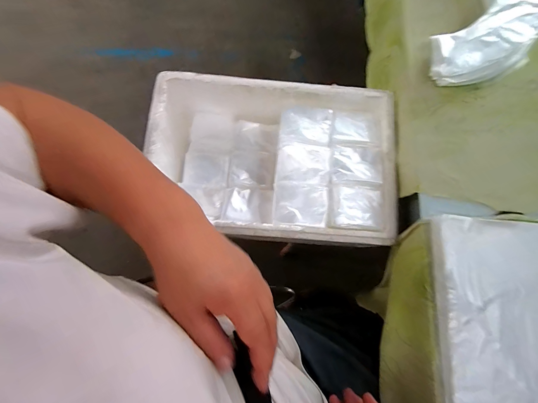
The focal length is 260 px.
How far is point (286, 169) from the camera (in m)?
0.392
